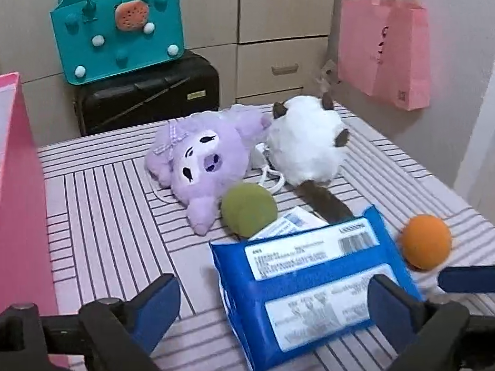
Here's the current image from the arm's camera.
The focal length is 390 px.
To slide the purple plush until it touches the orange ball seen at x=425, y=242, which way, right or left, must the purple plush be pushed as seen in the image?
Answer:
right
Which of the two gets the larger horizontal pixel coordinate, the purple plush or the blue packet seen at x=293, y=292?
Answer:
the blue packet
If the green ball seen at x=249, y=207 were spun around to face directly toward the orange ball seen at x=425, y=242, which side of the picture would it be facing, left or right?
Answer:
right
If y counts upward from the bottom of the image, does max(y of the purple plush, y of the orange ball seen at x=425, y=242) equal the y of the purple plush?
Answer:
yes
